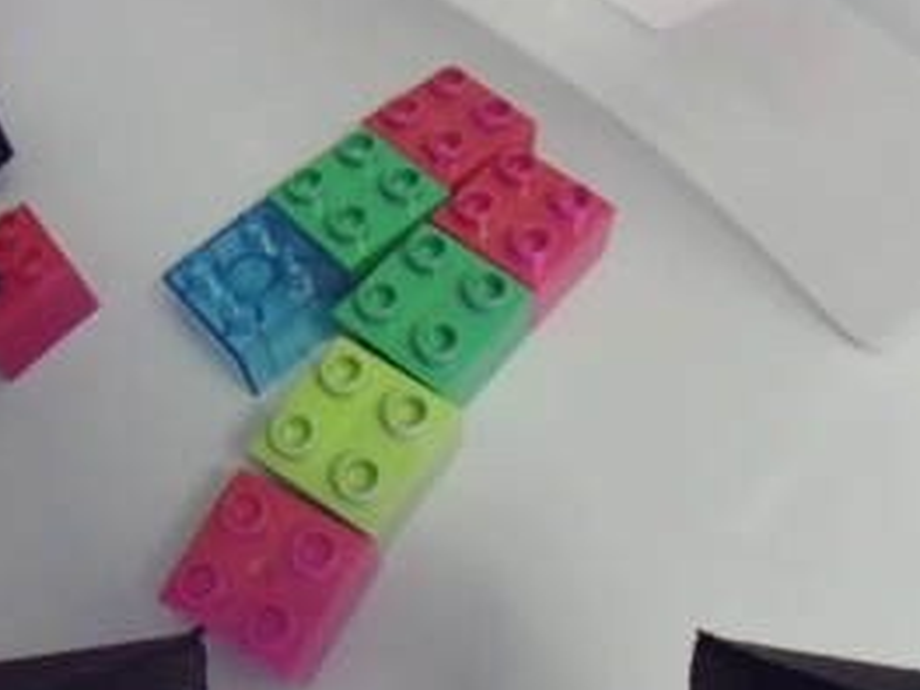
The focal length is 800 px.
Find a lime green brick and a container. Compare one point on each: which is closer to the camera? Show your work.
Lime green brick: pixel (362, 432), depth ≈ 15.8 cm
Container: pixel (890, 36), depth ≈ 23.7 cm
Compare the depths: 15.8 < 23.7
Answer: lime green brick
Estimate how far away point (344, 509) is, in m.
0.152
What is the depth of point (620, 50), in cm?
22.5
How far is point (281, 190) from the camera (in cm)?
17.9
